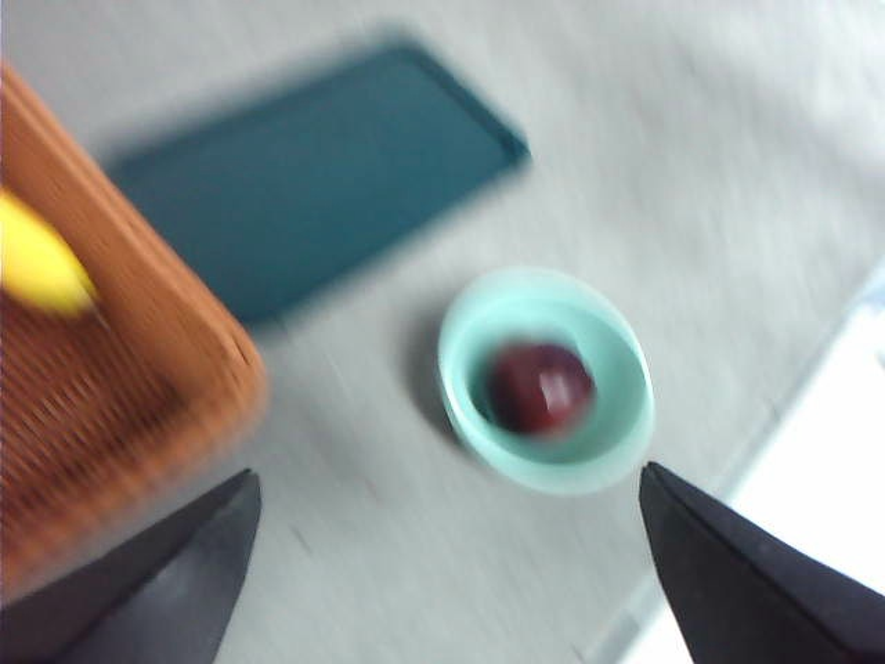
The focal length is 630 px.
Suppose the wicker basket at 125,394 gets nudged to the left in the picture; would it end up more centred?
No.
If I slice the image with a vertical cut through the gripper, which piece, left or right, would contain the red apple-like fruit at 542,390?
Right.
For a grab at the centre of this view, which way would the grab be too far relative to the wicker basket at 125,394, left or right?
Right.
